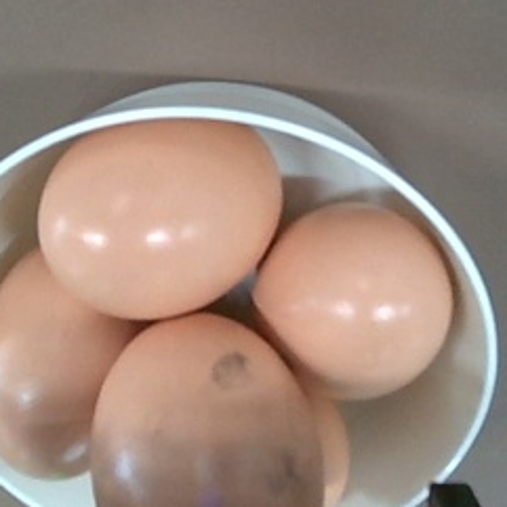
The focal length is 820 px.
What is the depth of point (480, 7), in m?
0.173
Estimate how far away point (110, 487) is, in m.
0.144
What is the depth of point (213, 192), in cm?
15.1
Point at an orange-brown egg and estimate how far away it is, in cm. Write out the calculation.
Location: (354, 295)
Opposite edges: (287, 228), (426, 368)
Size in pixels = sqrt((426 - 287)^2 + (368 - 228)^2) = 197 px
Actual size: about 4.0 cm
Distance from the camera = focal length * actual size / size in pixels = 820 * 4.0 / 197 = 16.6 cm
